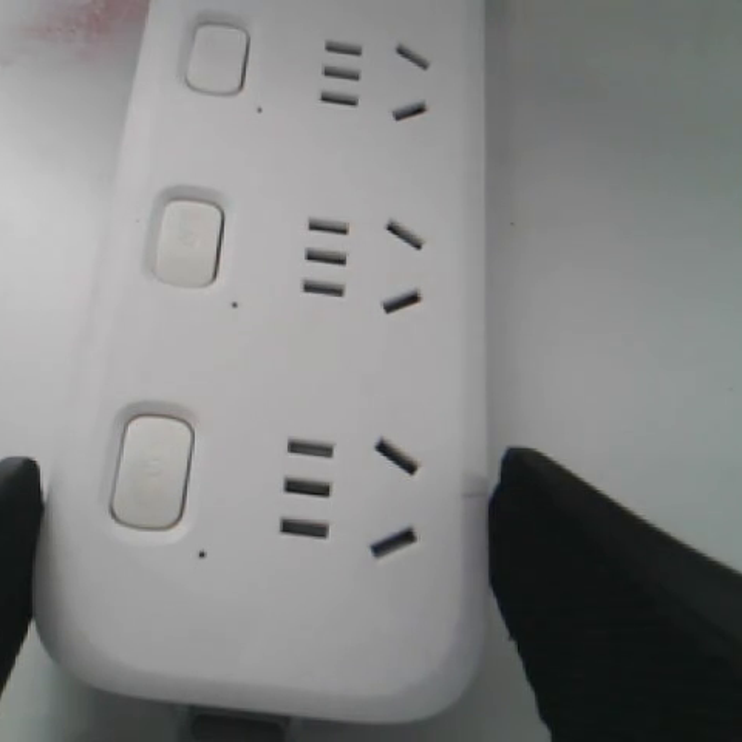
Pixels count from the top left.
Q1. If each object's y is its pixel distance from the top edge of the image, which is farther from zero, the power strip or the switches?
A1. the power strip

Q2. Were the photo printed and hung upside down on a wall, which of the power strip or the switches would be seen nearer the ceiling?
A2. the power strip

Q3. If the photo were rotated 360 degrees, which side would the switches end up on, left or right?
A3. left

